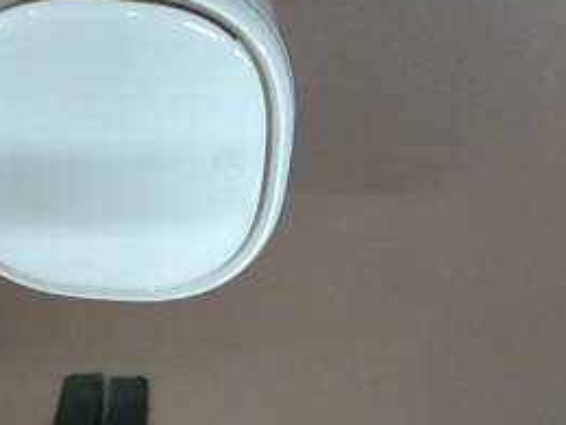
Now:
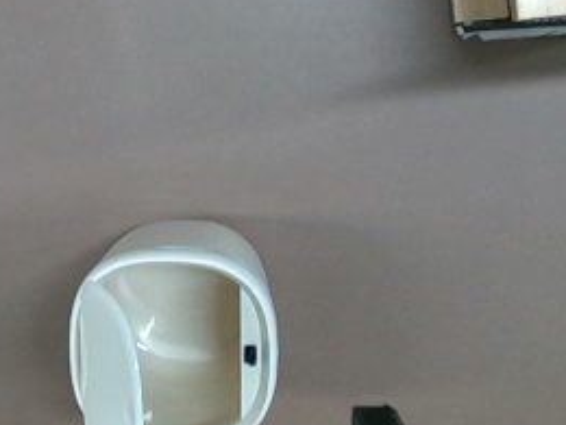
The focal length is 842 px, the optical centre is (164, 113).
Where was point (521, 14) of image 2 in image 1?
out of view
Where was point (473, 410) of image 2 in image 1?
[535, 228]
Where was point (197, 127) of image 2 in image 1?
out of view
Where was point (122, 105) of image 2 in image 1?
out of view
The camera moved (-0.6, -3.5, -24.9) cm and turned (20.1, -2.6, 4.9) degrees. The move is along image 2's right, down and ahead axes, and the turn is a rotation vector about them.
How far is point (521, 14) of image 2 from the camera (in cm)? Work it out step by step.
Match in image 1: out of view, so can't triangulate
Depth by eye: about 49.5 cm
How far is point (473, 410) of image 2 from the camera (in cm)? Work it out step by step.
Match in image 1: (535, 228)
Lens distortion: small
Without the rotation = (535, 228) rotated by (-20.1, 2.6, -4.9) degrees = (651, 524)
Shift in x = 651 - 473 = 178 px
Pixels from centre = 651 - 164 = 487 px
Depth = (focal length * move right - pixels from centre * move ahead) / shift = (842 * (-0.6) - 487 * (-24.9)) / 178 = (-505.2 - (-12126.3)) / 178 = 11621.1 / 178 = 65.3 cm
